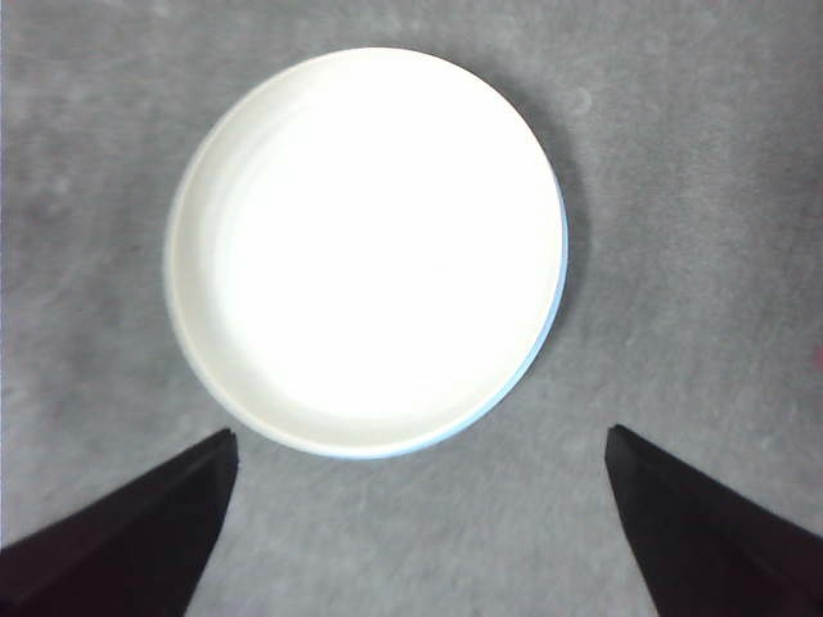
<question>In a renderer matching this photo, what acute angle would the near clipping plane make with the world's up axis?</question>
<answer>71°</answer>
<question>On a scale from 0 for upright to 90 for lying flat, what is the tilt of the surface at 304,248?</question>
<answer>86°</answer>
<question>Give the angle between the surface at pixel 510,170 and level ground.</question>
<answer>41°</answer>
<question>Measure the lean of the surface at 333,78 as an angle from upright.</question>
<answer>56°</answer>
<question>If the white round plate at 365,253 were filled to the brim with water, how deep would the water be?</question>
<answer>2.2cm</answer>
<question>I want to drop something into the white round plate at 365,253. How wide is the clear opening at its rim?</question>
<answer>20.8cm</answer>
